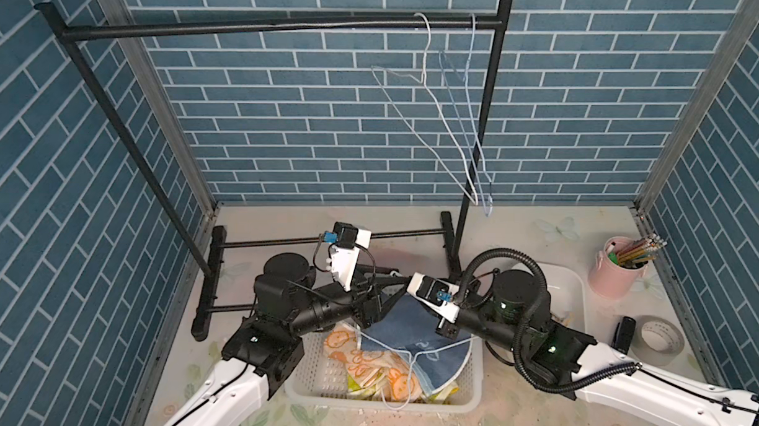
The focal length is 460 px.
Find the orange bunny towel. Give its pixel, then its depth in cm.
(394, 375), 82.5 cm
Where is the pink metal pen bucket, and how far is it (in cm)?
(613, 281), 101.8 cm
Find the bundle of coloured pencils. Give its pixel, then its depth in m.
(643, 249), 0.933 m
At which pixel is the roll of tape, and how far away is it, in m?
(656, 342), 0.986 m
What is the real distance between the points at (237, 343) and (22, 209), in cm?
39.6
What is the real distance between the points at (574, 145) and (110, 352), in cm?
110.7
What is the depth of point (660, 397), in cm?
49.5
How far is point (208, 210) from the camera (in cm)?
125.7
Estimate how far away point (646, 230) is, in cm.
125.0
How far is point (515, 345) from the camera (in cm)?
57.8
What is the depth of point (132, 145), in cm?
77.0
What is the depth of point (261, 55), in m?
0.942
